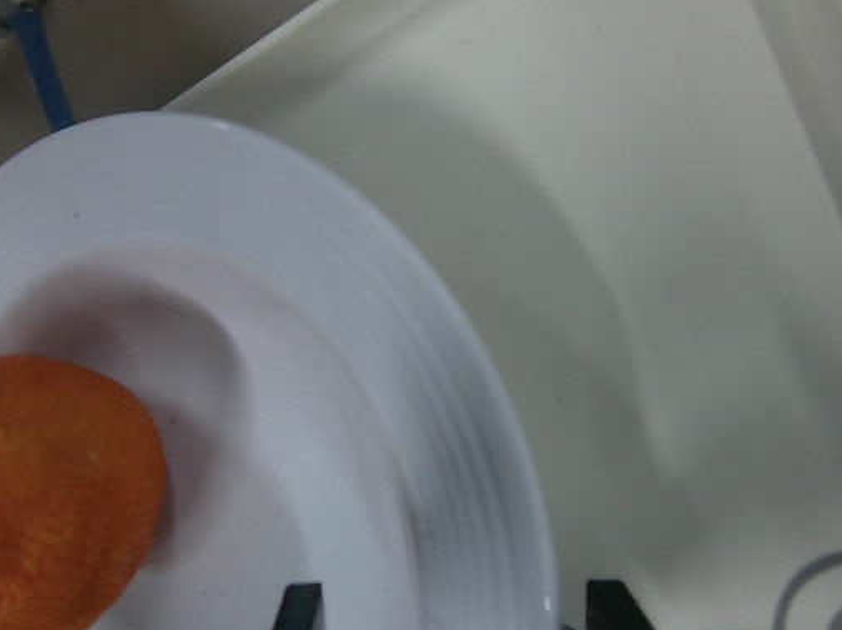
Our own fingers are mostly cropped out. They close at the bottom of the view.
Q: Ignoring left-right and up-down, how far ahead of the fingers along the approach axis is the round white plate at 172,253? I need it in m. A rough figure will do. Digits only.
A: 0.05
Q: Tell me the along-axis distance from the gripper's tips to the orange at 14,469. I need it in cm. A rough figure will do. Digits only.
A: 2
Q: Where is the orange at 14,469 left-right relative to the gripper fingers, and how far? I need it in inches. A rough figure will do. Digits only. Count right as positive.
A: -4
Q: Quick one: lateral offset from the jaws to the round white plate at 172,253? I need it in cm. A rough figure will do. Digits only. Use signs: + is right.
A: -7
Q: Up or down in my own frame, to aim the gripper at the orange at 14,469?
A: up
